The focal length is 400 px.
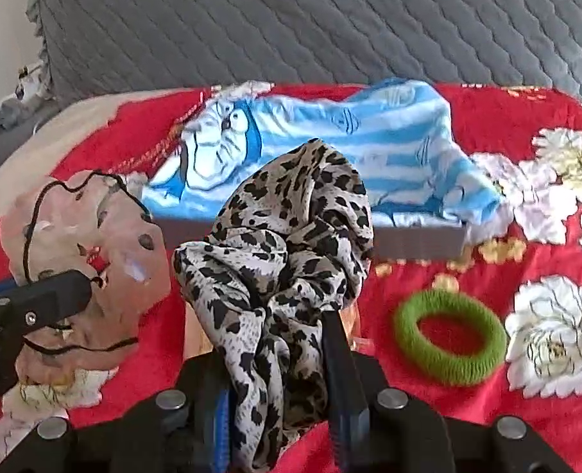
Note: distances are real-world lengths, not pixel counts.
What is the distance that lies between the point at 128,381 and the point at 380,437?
0.255m

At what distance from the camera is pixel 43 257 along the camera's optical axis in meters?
0.145

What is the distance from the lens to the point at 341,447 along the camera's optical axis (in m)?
0.068

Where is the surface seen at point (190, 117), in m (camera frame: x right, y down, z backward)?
(-0.152, -0.179, -0.564)

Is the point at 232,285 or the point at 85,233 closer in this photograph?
the point at 232,285

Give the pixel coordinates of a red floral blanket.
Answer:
(556, 439)

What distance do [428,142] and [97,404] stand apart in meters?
0.412

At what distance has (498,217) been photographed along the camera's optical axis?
331mm

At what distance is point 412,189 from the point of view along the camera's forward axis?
1.277ft

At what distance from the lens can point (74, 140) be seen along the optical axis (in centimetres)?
58.1

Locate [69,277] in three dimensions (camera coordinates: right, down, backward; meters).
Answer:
(-0.093, 0.018, -0.146)

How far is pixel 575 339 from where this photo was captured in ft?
0.749

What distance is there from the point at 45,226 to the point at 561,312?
33.5 centimetres

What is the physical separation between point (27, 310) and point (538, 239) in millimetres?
363

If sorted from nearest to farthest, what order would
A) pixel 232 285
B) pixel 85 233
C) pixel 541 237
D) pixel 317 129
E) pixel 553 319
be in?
pixel 232 285
pixel 85 233
pixel 553 319
pixel 541 237
pixel 317 129

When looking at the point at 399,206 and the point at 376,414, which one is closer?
the point at 376,414

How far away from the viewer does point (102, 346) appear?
15.6 centimetres

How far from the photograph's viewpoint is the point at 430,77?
640 millimetres
